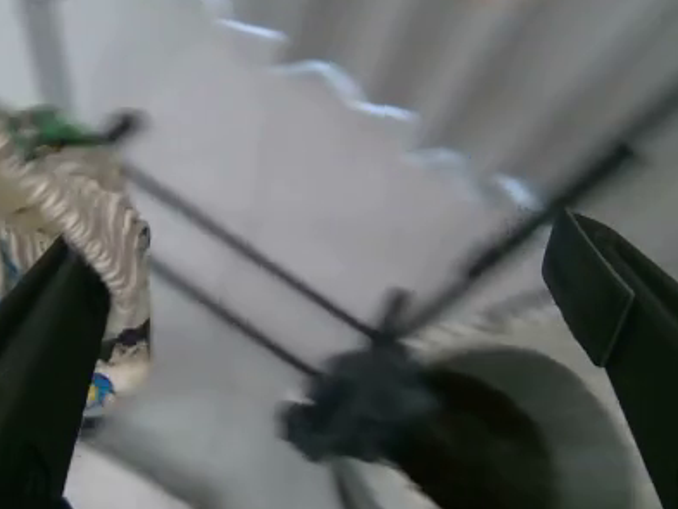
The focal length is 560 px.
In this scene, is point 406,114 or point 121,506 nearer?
point 121,506

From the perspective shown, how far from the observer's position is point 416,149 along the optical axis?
4.590 ft

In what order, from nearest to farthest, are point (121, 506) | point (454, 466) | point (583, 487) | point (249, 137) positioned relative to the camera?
point (121, 506) → point (583, 487) → point (454, 466) → point (249, 137)

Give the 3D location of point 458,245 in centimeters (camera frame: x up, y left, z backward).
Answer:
(2.0, -27.8, -133.4)

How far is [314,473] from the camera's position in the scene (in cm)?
101.9

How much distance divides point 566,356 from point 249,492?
576 mm

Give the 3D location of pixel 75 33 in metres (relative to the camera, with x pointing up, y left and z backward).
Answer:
(0.529, 0.632, -1.264)

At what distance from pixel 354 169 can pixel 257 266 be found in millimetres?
361

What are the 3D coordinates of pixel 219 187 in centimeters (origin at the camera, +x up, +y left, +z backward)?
(14.8, 26.4, -120.9)

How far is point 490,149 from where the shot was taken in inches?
52.04

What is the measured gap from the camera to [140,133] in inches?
47.47

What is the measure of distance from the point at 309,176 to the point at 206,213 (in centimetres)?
26.4

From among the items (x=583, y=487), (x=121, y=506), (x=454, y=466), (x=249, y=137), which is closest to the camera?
(x=121, y=506)

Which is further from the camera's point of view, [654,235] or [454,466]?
[654,235]

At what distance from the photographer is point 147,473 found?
3.057ft

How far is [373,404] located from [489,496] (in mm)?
577

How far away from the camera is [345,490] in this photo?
1017 mm

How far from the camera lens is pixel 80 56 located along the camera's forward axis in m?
1.244

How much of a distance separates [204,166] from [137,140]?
159 millimetres

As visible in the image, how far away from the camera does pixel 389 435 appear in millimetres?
619

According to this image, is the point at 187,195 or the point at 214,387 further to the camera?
the point at 187,195

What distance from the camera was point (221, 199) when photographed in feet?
3.930

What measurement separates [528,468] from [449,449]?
0.147 m
